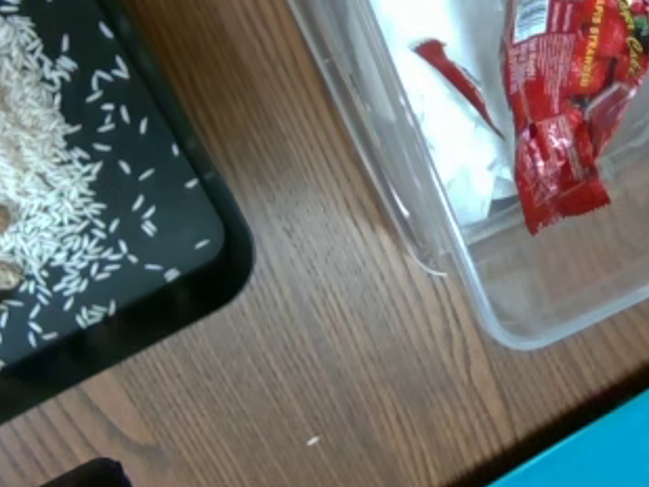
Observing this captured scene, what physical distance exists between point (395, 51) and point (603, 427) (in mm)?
244

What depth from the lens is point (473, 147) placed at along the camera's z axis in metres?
0.303

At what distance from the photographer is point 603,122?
28.1cm

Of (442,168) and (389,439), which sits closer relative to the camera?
(442,168)

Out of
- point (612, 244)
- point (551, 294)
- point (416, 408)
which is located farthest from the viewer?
point (416, 408)

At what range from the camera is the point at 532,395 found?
1.196ft

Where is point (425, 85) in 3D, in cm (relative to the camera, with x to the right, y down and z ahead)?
(4.4, -6.8, 29.3)

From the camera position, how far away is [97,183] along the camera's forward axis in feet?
0.995

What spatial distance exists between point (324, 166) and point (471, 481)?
19.2 cm

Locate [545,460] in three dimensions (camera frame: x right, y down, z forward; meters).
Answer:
(0.124, 0.124, 0.368)

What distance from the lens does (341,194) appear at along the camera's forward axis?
1.063ft

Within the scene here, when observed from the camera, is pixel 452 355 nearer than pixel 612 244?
No

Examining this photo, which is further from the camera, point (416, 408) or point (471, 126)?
point (416, 408)

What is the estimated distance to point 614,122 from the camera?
0.924 ft

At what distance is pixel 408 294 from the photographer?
0.340 meters

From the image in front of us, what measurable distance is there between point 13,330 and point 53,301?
19 mm

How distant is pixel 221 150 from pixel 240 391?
113 mm

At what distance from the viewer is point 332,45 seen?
308 mm

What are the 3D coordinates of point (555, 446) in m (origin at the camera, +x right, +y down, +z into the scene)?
(0.129, 0.114, 0.364)

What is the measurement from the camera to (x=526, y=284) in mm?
287

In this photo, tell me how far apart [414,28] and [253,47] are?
0.230ft

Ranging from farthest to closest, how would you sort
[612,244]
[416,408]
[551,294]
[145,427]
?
[416,408] → [145,427] → [612,244] → [551,294]

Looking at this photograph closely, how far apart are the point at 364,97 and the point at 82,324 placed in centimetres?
15.6
